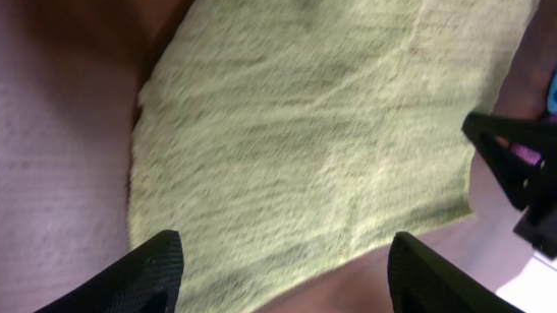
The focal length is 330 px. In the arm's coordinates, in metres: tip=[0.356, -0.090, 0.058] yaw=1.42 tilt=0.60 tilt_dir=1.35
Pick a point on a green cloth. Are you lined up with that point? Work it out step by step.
Green cloth: at (344, 44)
Where the gripper would land if lowered vertically: (190, 143)
Error right in the image ≈ 0.084 m
Error up in the image ≈ 0.034 m
Image right, in the arm's axes = (cos(yaw), sin(yaw)) = (cos(1.42), sin(1.42)) = (0.150, 0.989)
Image up, in the arm's axes = (-sin(yaw), cos(yaw)) = (-0.989, 0.150)
Move = error right × image right + error up × image up = 0.084 × (0.150, 0.989) + 0.034 × (-0.989, 0.150) = (-0.021, 0.088) m
New position = tip + move = (0.356, -0.090) + (-0.021, 0.088) = (0.335, -0.002) m
Distance to move = √((-0.021)² + 0.088²) = 0.090 m
Lined up (within 0.02 m)? 0.090 ≥ 0.02, so no
